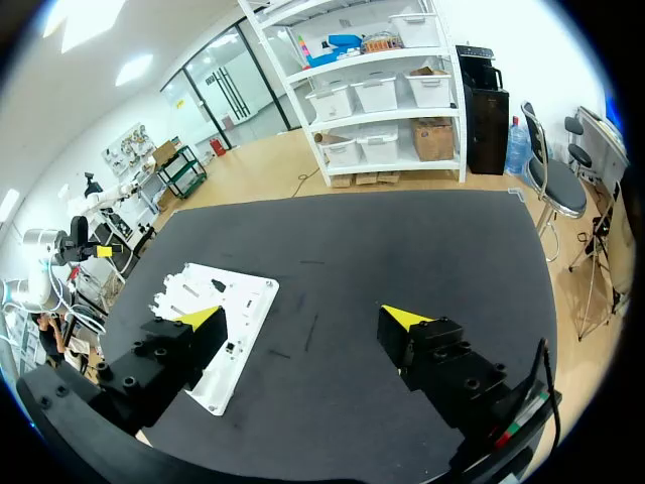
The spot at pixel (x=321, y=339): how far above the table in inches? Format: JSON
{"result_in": 0.0}
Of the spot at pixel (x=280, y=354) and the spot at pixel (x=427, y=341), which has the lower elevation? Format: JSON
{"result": "spot at pixel (x=280, y=354)"}
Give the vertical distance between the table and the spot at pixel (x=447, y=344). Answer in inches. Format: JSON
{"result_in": 7.2}
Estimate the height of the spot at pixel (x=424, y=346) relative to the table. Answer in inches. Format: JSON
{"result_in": 7.4}
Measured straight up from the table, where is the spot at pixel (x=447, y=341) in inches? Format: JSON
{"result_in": 7.2}
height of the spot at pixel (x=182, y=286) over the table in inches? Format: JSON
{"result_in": 0.6}
